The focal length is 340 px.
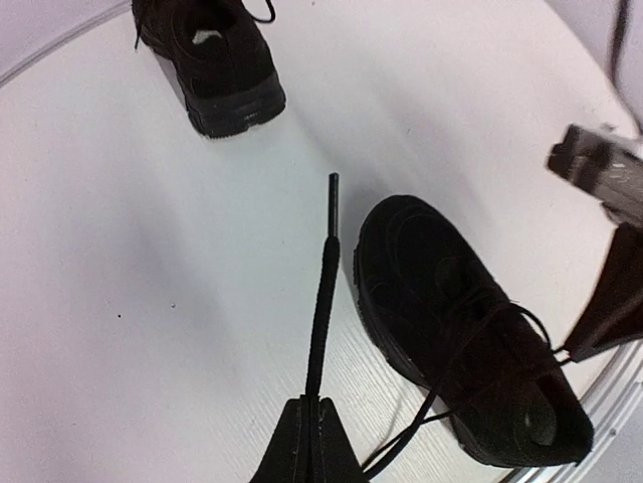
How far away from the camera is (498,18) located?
0.404 metres

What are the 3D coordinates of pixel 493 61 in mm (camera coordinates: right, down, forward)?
(243, -232, 376)

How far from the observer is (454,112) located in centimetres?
34.5

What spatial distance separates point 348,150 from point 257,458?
29.1cm

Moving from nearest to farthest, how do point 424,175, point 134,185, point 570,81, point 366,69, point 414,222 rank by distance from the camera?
1. point 414,222
2. point 134,185
3. point 424,175
4. point 366,69
5. point 570,81

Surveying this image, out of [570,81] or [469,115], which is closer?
[469,115]

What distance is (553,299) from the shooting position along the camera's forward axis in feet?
1.017

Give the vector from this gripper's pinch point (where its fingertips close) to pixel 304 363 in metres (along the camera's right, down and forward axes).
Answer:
(-0.007, 0.055, 0.178)

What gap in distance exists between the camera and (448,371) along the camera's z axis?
22.1 cm

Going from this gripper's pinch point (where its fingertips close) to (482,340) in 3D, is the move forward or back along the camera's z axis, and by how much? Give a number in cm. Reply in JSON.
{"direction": "forward", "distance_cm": 11.9}

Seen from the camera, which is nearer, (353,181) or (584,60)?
(353,181)

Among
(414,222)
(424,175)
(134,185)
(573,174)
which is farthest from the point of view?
(424,175)

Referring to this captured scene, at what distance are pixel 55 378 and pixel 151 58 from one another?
34.8cm

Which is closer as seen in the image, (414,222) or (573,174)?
(573,174)

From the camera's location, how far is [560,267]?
320mm

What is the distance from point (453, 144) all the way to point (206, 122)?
249mm

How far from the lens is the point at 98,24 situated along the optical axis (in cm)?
33.1

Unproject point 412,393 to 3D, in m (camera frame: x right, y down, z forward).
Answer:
(0.089, 0.141, 0.274)

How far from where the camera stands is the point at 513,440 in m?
0.189

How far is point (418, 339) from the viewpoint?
234 mm

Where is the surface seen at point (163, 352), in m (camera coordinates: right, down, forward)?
(-0.127, 0.099, 0.260)

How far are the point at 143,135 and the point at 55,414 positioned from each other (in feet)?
0.944

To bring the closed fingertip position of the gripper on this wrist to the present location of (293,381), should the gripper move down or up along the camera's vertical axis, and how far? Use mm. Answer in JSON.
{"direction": "down", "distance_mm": 70}

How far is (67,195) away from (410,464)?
417 mm

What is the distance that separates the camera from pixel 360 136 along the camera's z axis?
0.323 meters

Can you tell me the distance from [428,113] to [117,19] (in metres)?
0.408

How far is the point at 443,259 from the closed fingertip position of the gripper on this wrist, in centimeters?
17.0
